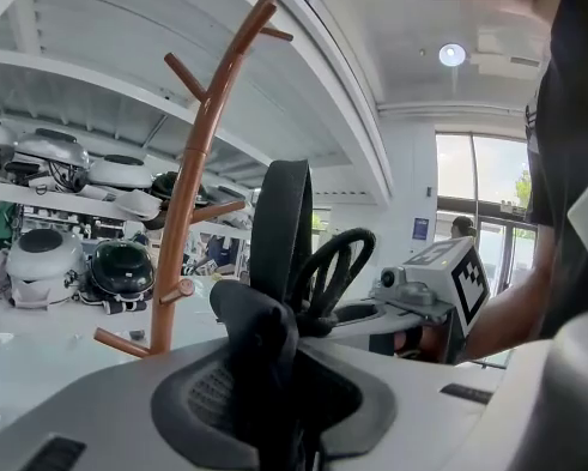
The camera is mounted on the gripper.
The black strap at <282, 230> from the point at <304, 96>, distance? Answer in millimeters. 1811 millimeters
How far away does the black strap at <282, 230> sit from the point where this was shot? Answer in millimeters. 101 millimeters
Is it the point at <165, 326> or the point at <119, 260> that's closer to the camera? The point at <165, 326>
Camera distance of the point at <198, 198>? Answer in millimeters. 820 millimeters
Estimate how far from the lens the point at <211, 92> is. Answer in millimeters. 212 millimeters
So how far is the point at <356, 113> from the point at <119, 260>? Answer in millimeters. 2547 millimeters
